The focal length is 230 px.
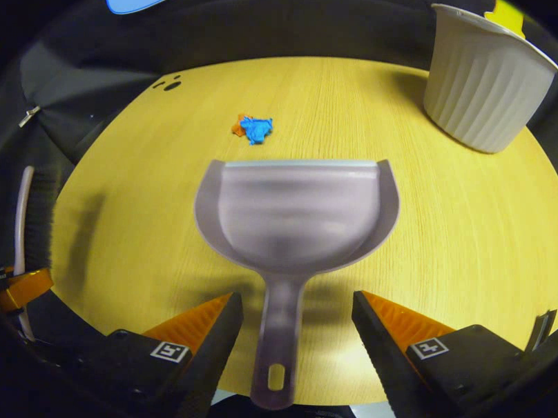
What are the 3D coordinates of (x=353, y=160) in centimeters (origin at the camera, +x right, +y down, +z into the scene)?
(8.3, -6.1, 22.9)

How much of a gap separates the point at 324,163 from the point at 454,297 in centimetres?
21.6

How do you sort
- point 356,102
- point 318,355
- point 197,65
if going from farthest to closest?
1. point 197,65
2. point 356,102
3. point 318,355

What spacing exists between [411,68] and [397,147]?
0.391 meters

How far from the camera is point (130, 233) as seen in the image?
23.8 centimetres

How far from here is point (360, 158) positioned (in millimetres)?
249

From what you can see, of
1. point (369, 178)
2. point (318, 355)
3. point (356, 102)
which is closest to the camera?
point (318, 355)

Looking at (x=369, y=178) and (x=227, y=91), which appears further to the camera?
(x=227, y=91)

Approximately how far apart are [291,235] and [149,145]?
0.301 meters

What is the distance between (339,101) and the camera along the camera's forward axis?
0.313 meters

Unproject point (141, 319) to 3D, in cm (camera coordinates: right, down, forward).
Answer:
(-15.5, 14.0, 18.1)

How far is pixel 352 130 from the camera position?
0.904ft

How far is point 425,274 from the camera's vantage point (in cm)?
17.1

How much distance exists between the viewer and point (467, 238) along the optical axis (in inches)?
7.01

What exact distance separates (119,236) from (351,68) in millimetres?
564

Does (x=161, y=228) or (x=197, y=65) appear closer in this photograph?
(x=161, y=228)

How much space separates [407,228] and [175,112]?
1.445 feet

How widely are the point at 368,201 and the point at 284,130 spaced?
0.532 ft

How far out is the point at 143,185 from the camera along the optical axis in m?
0.274

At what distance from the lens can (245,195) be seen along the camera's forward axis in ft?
0.773

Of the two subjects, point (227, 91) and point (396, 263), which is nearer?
point (396, 263)

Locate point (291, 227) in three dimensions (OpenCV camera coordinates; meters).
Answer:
(0.012, 0.021, 0.212)

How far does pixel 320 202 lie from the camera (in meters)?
0.220
